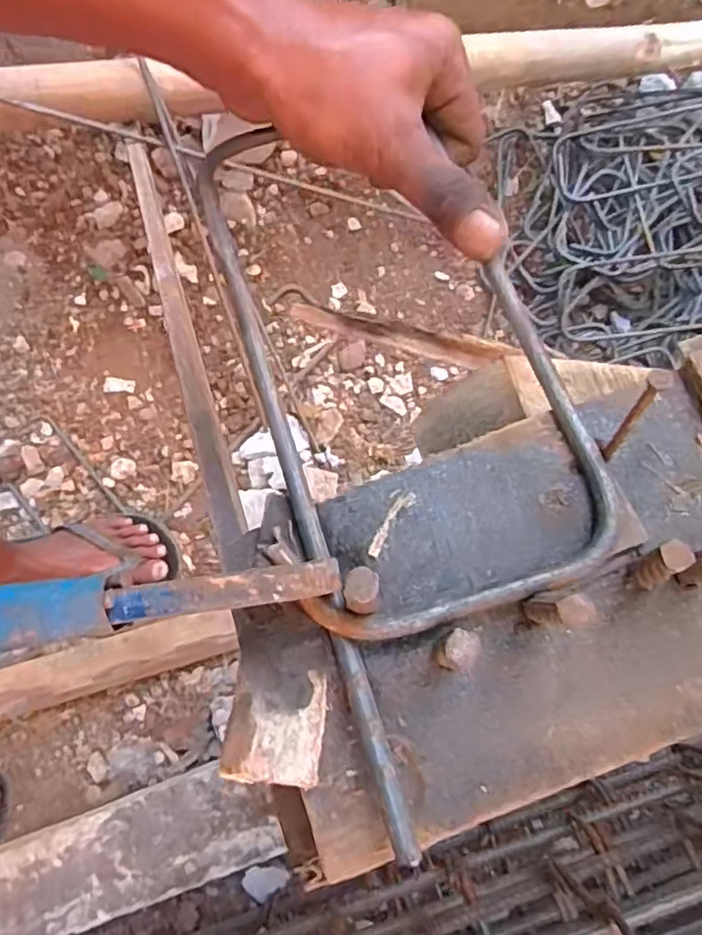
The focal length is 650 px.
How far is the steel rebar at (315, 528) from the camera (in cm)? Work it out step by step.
Edge pixels: (216, 149), (419, 866)
Real size: about 29.5 cm
Size in pixels = sqrt((419 - 216)^2 + (866 - 149)^2) = 745 px
Distance from the camera = focal length * real size / size in pixels = 650 * 29.5 / 745 = 25.7 cm
